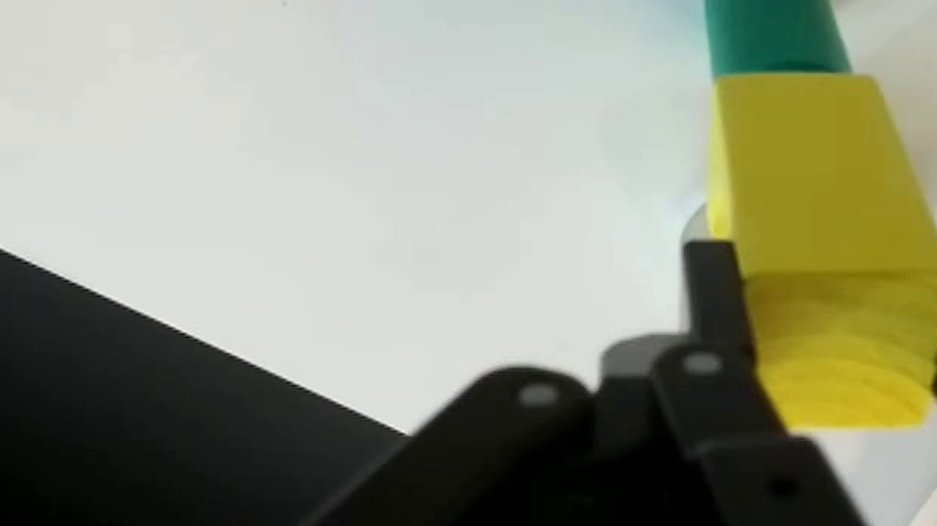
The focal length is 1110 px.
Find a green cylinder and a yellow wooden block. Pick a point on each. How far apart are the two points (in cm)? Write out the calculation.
Green cylinder: pixel (769, 6), depth ≈ 23.1 cm
Yellow wooden block: pixel (816, 200), depth ≈ 16.7 cm
Gap across the image ≈ 4.1 cm
Depth gap = 23.1 − 16.7 = 6.4 cm
Total distance = √(gap across the image² + depth gap²) = √(4.1² + 6.4²) = 7.6 cm
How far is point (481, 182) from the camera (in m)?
0.298
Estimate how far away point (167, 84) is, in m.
0.281
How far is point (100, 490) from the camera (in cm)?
75.4
